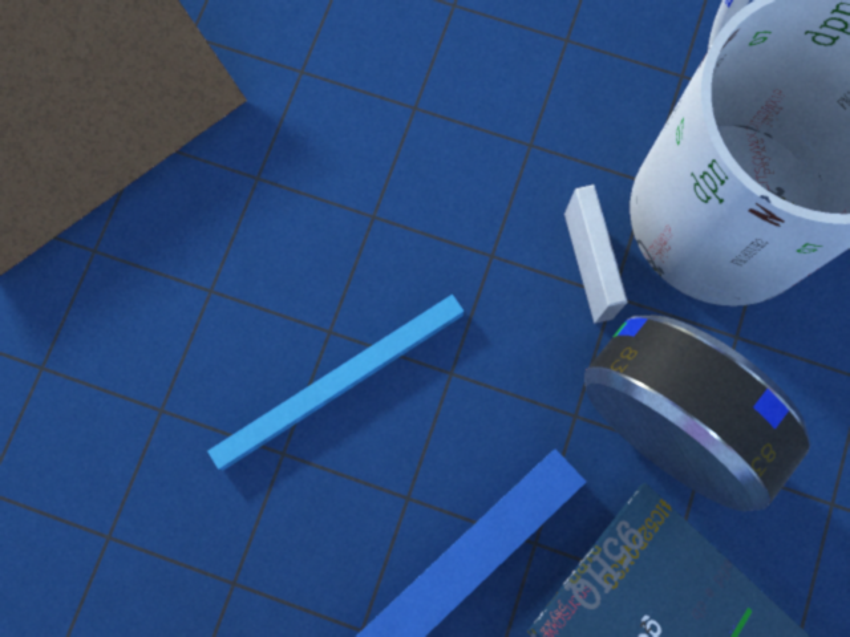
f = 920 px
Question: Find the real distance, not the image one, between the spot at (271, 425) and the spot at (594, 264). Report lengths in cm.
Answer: 15.4 cm

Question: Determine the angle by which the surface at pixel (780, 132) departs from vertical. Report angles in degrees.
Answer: 0°

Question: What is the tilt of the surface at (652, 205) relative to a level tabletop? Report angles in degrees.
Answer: 90°

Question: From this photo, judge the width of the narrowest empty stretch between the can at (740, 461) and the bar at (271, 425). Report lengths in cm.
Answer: 6.3 cm

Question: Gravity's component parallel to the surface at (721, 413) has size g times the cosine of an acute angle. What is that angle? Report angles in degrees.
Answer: 87°

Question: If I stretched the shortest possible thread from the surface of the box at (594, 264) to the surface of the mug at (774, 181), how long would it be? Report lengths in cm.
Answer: 2.1 cm

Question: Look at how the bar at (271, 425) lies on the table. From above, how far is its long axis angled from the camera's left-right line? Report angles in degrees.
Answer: 33°

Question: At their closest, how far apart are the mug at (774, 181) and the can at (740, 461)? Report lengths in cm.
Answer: 3.5 cm

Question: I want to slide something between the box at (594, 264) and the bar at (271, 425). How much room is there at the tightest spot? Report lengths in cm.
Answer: 5.7 cm

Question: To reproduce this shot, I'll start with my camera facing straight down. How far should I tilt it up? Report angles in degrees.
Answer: 13°

